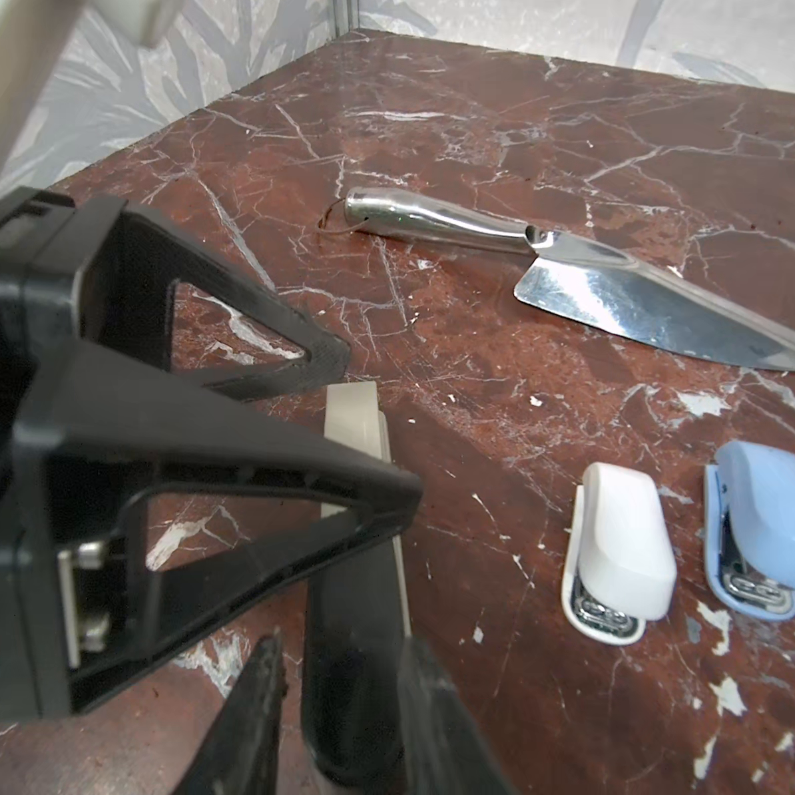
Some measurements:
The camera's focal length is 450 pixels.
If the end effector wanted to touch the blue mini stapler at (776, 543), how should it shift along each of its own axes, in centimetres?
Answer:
14.9 right, then 2.0 down, then 5.1 forward
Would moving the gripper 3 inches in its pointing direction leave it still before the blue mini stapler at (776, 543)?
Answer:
No.
